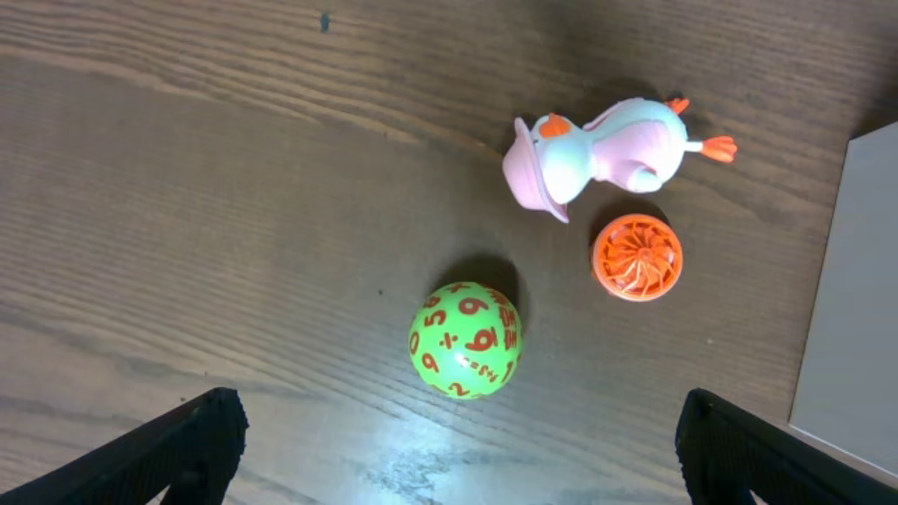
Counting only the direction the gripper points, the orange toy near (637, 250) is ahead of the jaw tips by 17 centimeters.
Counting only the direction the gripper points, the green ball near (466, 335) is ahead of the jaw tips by 12 centimeters.
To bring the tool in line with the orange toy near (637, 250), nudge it right.
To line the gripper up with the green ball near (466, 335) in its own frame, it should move 1 centimeter right and 7 centimeters down.
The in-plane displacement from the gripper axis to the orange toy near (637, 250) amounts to 11 centimeters right and 4 centimeters down.
